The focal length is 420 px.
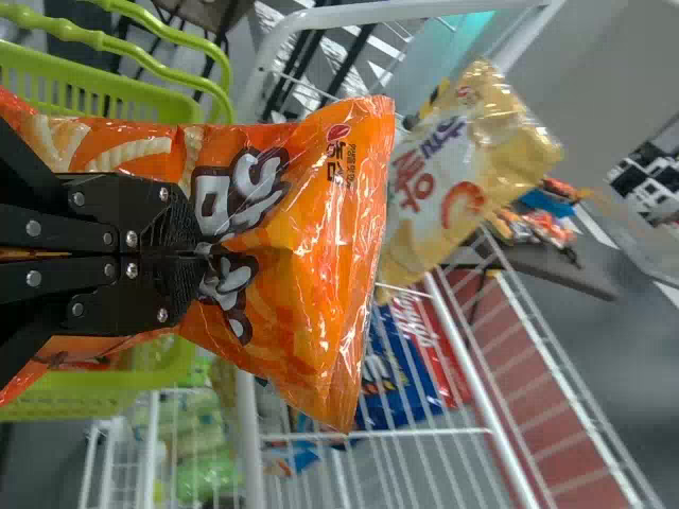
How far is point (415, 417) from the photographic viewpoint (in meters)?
0.417

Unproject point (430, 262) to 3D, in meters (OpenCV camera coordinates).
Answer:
(0.090, 0.011, 0.437)

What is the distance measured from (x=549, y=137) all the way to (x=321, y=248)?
0.300 meters

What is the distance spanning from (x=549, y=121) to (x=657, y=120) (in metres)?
0.510

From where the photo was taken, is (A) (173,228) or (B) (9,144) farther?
(A) (173,228)

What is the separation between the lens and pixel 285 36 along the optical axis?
1.335 ft

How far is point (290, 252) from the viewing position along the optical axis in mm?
145

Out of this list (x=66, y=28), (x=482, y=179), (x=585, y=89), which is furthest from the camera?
(x=585, y=89)

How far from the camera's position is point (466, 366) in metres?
0.439

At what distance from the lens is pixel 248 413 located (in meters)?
0.280

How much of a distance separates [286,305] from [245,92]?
0.375m

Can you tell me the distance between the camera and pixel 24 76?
39.2 cm

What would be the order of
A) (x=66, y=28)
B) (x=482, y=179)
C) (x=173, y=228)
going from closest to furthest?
(x=173, y=228), (x=66, y=28), (x=482, y=179)

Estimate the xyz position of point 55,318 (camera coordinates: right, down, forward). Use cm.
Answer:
(-7.6, 1.8, 10.9)

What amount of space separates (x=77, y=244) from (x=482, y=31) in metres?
2.493

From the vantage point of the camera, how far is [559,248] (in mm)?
1409

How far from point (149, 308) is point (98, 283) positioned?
0.071 feet

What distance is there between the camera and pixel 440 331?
47.5cm

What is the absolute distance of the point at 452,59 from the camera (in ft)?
7.897

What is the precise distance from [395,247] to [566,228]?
1234 mm

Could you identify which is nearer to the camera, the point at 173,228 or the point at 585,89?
the point at 173,228

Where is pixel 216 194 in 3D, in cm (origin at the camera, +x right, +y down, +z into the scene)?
(-5.2, -2.3, 17.0)

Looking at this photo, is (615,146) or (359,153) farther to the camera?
(615,146)
